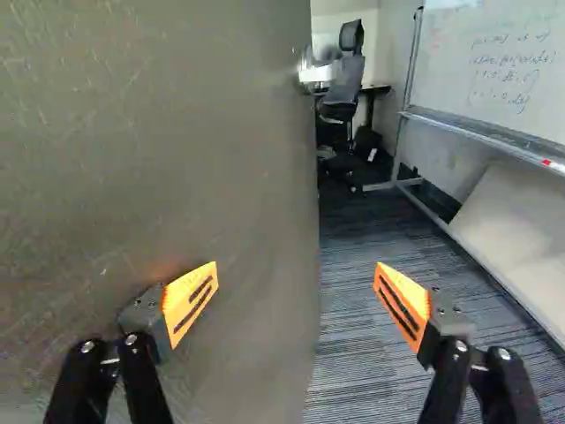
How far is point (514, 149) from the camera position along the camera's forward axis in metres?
0.792

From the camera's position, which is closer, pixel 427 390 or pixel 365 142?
pixel 427 390

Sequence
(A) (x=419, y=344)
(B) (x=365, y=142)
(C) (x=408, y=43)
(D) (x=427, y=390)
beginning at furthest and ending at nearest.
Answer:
(B) (x=365, y=142) > (C) (x=408, y=43) > (D) (x=427, y=390) > (A) (x=419, y=344)

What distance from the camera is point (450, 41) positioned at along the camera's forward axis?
1045 millimetres

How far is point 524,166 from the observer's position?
932 millimetres

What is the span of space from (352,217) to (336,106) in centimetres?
86.4

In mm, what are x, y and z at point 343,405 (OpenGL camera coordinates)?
(198, -685, -765)

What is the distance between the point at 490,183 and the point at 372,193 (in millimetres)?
900

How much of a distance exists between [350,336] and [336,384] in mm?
200

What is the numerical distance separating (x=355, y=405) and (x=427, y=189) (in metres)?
1.690

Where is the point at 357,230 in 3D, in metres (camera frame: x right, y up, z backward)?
(0.489, -0.075, -1.540)

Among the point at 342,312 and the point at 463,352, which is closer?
the point at 463,352

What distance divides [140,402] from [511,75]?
1335 mm

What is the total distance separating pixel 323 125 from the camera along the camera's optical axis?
1.857 m

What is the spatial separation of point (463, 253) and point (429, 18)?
138.7cm

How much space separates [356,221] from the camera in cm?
163.4

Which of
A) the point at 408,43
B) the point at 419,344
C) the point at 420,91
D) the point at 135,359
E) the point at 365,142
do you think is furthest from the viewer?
the point at 365,142

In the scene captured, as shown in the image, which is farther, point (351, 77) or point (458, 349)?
point (351, 77)

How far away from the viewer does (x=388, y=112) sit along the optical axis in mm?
2334

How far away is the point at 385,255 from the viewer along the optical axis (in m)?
1.317

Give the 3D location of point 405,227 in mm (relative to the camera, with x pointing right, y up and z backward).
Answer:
(832, -48, -1509)

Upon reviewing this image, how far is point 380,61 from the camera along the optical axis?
7.701 ft

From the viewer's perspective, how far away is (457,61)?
1.027 m
